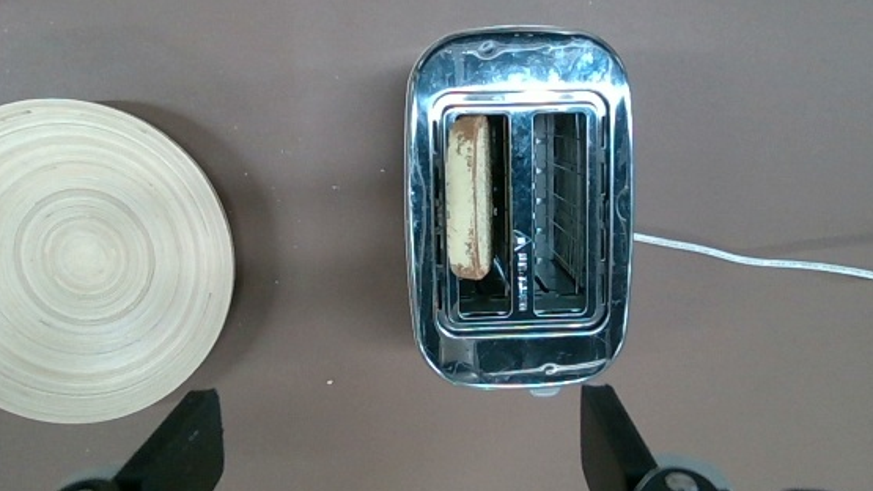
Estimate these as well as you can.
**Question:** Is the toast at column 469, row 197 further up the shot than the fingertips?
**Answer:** Yes.

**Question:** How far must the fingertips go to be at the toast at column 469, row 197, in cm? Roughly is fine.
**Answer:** Close to 25 centimetres.

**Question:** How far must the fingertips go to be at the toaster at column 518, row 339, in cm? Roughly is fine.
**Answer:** Close to 27 centimetres.

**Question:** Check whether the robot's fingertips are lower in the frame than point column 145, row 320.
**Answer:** Yes.

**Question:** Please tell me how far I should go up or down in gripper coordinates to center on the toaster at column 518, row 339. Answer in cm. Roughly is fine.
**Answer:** You'd move 8 centimetres down.

